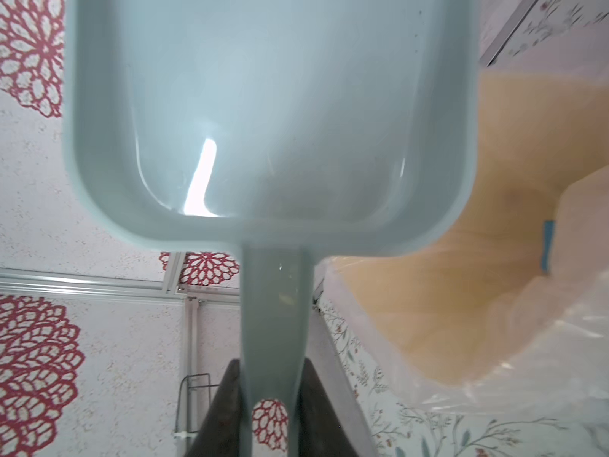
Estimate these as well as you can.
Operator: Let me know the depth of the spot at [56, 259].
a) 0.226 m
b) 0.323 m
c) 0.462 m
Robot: c)
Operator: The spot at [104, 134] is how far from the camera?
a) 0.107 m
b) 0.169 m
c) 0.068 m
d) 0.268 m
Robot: c)
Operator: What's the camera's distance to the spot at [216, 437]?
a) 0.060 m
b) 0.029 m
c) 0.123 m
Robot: a)
